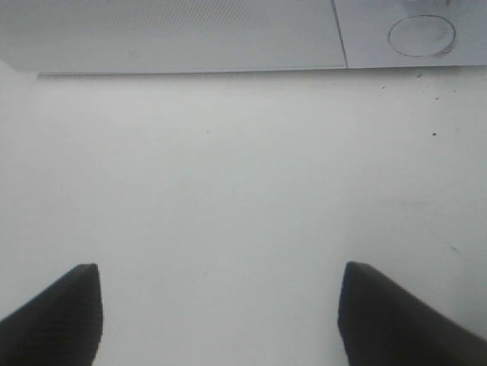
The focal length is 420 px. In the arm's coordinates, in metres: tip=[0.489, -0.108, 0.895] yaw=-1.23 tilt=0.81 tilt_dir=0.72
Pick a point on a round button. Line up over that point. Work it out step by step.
Round button: pixel (422, 35)
Spot straight below the gripper: (305, 324)
Offset right in the picture ≈ 0.088 m
Offset up in the picture ≈ 0.162 m
Picture right, in the arm's axes = (cos(yaw), sin(yaw)) = (cos(-1.23), sin(-1.23)) = (0.334, -0.942)
Picture up, in the arm's axes = (-sin(yaw), cos(yaw)) = (0.942, 0.334)
Move = offset right · picture right + offset up · picture up = 0.088 · (0.334, -0.942) + 0.162 · (0.942, 0.334) = (0.182, -0.029) m
Goal = tip + move = (0.489, -0.108) + (0.182, -0.029) = (0.671, -0.137) m
Distance to move = √(0.182² + (-0.029)²) = 0.184 m
Lined up to begin with (within 0.02 m)? 0.184 ≥ 0.02, so no
